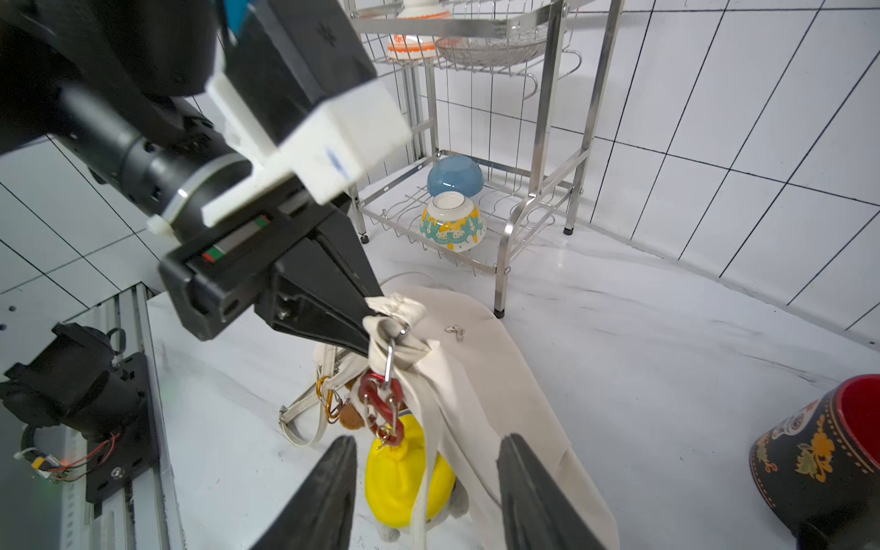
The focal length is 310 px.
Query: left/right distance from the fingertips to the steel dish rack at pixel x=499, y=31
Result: The side offset from the fingertips to the steel dish rack at pixel x=499, y=31 works out to 0.056m to the right.
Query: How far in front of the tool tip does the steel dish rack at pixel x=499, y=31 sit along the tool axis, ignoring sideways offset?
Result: Measured along the approach axis, the fingertips are short of the steel dish rack at pixel x=499, y=31 by 0.242m.
